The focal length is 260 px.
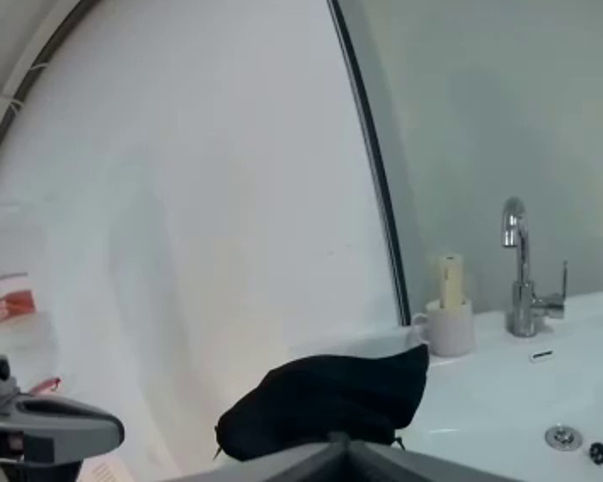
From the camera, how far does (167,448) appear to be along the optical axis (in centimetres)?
70.8

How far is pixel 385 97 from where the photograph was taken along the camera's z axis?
0.615m

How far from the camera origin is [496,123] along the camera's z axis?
1.731 feet

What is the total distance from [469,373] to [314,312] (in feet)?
1.141

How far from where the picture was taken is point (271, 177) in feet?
2.022

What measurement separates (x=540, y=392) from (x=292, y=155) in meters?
0.704

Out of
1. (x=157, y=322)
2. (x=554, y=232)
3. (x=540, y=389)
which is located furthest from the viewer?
(x=157, y=322)

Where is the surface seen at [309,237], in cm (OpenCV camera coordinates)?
(1.6, -0.8, 57.7)

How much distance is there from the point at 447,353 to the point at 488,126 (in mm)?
545

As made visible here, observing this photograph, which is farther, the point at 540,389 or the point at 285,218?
the point at 285,218

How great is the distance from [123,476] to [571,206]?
4.574 ft

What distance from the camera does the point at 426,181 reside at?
561mm

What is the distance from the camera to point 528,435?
0.245 metres

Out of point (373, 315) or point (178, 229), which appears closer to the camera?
point (373, 315)

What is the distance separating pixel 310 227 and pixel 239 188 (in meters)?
0.207

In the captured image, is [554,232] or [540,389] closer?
[540,389]

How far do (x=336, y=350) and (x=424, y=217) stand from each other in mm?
359

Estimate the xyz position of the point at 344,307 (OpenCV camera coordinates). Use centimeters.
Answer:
(9.4, 14.2, 54.0)

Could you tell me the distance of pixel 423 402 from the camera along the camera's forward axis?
0.351 m

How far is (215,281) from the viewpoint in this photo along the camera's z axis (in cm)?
65.2

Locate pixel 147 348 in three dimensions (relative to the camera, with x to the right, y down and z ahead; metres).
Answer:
(-0.509, 0.313, 0.732)

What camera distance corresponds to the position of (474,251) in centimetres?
50.7

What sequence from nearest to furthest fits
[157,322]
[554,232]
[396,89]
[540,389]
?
[540,389] → [554,232] → [396,89] → [157,322]
